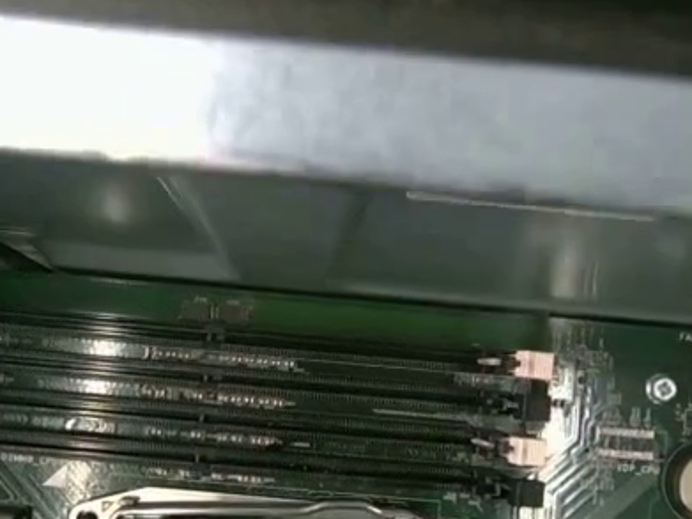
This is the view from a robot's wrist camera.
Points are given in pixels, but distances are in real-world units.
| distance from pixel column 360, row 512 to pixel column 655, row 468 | 3.1 inches. |
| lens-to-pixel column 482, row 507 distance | 7.1 inches. |
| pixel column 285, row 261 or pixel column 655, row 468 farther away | Pixel column 655, row 468. |
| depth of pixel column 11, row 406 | 6.7 inches. |
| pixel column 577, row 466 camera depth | 7.2 inches. |
